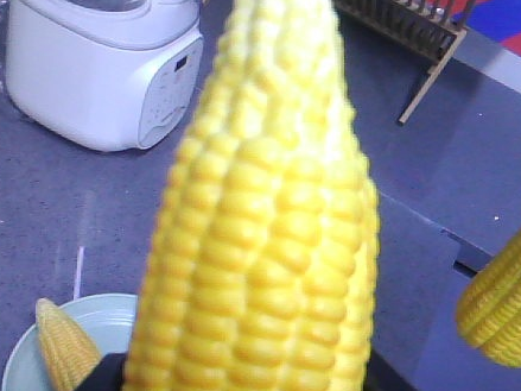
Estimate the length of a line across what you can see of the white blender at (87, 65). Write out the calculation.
Physical size ≈ 23.5 cm
Endpoints: (6, 65), (198, 65)
Size in pixels = 198 - 6 = 192 px
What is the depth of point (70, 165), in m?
0.728
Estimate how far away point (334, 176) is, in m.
0.090
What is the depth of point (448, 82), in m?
1.196
